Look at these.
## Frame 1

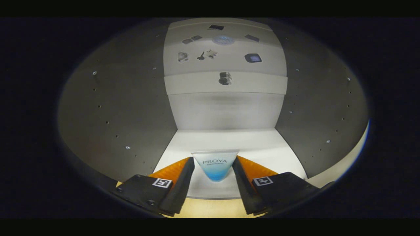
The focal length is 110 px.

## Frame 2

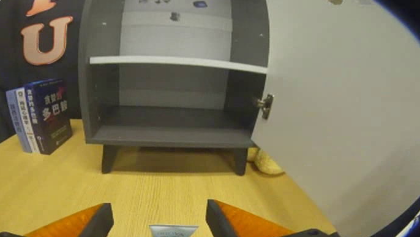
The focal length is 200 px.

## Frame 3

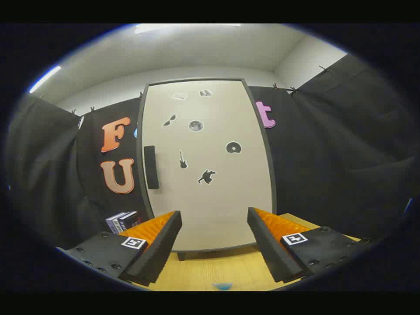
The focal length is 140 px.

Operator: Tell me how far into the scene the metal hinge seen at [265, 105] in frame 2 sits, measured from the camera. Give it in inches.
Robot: 17 inches
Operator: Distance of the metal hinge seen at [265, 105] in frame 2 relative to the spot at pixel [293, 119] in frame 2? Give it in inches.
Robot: 4 inches
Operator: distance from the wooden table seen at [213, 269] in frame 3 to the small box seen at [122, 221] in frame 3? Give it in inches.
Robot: 18 inches
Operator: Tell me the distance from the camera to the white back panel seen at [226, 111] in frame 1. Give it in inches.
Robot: 14 inches
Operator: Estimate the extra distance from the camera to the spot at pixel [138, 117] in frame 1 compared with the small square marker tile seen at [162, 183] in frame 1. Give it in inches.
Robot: 5 inches
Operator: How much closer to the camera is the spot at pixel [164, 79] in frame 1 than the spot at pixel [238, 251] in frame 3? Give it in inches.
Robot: 7 inches
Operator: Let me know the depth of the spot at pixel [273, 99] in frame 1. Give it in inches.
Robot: 12 inches
